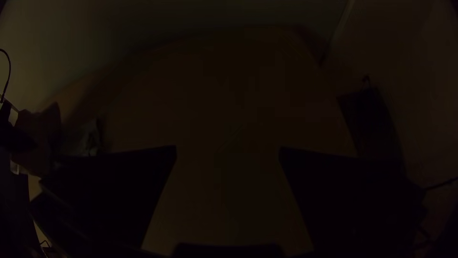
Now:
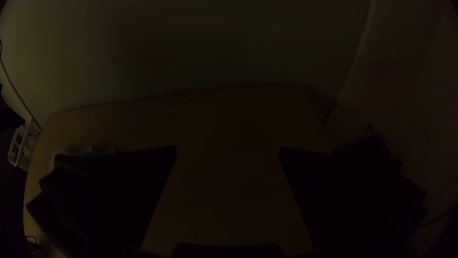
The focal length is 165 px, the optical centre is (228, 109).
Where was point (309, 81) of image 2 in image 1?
[301, 22]
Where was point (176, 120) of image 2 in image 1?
[155, 73]
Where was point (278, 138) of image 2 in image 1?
[271, 79]
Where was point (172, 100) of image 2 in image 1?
[150, 54]
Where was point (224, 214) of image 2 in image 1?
[217, 173]
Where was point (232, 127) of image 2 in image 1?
[217, 71]
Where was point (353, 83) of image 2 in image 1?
[349, 27]
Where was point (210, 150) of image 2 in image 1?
[194, 100]
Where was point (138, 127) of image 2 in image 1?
[117, 89]
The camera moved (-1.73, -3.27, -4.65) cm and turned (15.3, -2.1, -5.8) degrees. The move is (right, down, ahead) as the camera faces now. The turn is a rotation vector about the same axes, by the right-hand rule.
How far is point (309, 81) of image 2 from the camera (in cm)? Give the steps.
Match in image 1: (301, 22)
Lens distortion: too large to triangulate
Depth ≈ 54.7 cm
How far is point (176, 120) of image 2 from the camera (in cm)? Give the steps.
Match in image 1: (155, 73)
Lens distortion: too large to triangulate
Depth ≈ 42.2 cm
